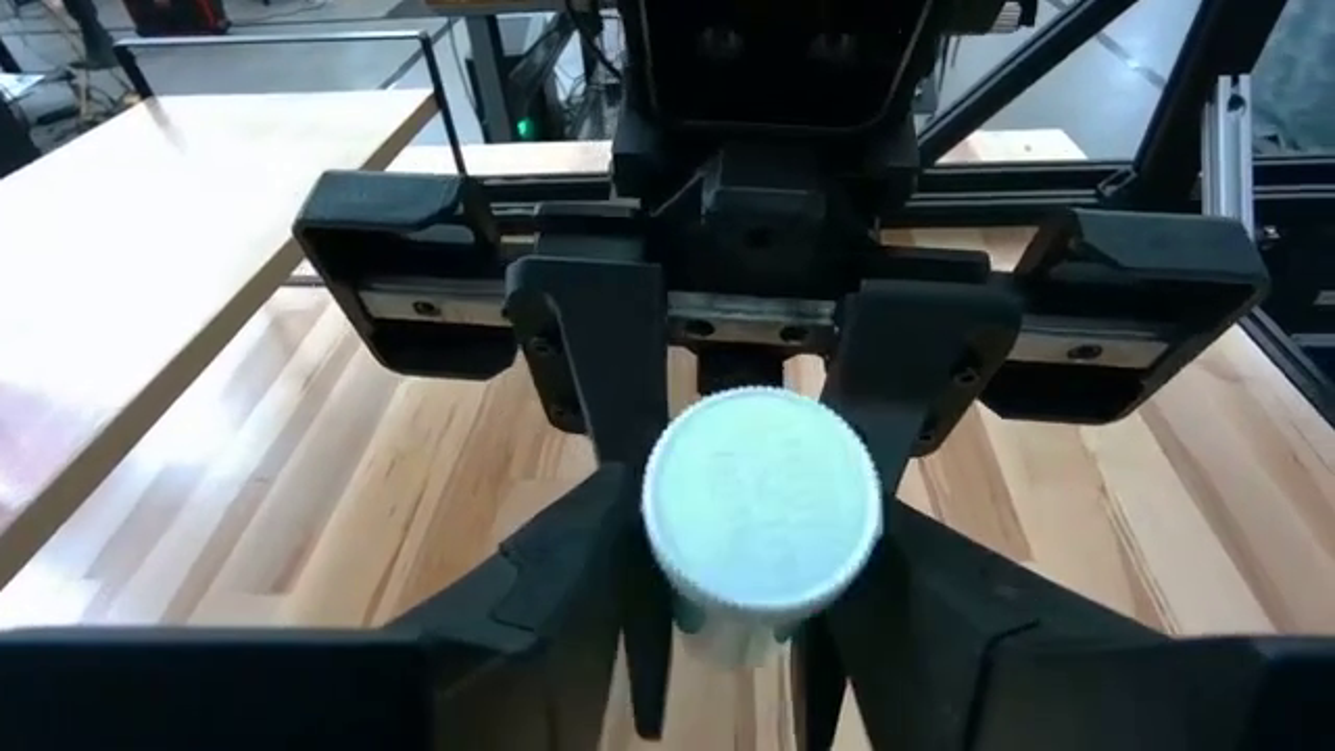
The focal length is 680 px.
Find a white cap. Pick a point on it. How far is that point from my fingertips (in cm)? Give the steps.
Where the fingertips would meet: pixel (734, 498), depth ≈ 11.0 cm
White cap: pixel (762, 501), depth ≈ 7.8 cm
Ahead = object depth − fingertip depth = 7.8 − 11.0 = -3.2 cm
Right of the fingertips ≈ 0.0 cm
Down from the fingertips ≈ -0.5 cm
Distance = √(ahead² + right² + down²) = √((-3.2)² + 0.0² + (-0.5)²) = 3.2 cm
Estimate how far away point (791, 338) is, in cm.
14.7
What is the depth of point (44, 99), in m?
3.045
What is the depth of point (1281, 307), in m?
0.540
